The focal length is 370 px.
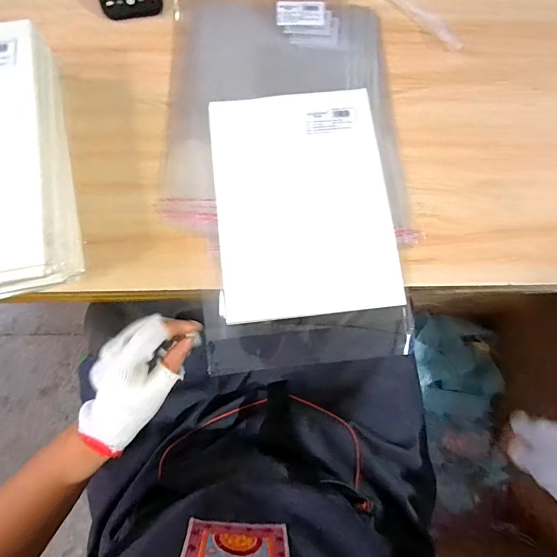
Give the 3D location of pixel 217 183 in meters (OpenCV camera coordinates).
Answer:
(-0.068, -0.106, 0.415)

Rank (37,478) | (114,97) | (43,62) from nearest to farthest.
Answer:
(37,478), (43,62), (114,97)

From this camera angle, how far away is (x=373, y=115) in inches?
17.15

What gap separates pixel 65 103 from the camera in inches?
17.42

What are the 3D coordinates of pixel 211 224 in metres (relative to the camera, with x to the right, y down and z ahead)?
(-0.073, -0.059, 0.410)

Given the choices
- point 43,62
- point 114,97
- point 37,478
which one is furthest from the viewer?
point 114,97

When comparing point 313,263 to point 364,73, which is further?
point 364,73

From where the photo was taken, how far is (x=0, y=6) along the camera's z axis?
0.448 m

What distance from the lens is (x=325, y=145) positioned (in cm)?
42.5

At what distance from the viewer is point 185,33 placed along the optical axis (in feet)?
1.522

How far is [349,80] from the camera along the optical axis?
0.454 m

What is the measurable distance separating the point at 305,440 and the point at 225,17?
0.552 metres

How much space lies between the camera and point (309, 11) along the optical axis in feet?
1.559

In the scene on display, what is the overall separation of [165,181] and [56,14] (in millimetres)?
273

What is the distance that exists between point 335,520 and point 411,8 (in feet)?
1.952

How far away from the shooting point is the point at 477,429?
1.019m

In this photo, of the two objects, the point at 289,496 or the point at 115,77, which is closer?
the point at 289,496

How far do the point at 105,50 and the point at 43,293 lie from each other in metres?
0.315

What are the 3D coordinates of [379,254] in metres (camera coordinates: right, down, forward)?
(0.109, -0.026, 0.404)

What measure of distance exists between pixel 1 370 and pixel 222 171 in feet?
3.977

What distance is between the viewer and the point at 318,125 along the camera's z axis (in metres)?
0.427

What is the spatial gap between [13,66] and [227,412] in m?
0.461

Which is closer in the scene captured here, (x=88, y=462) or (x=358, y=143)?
(x=88, y=462)
